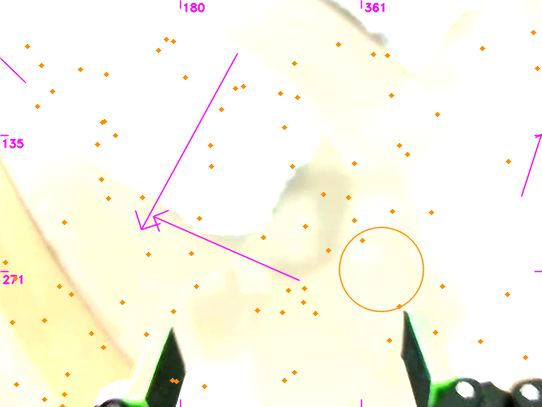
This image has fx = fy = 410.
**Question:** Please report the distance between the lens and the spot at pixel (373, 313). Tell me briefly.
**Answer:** Around 24.6 cm.

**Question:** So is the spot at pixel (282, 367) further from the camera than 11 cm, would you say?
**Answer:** Yes

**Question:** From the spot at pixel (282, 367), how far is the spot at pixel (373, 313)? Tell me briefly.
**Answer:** roughly 7.0 cm

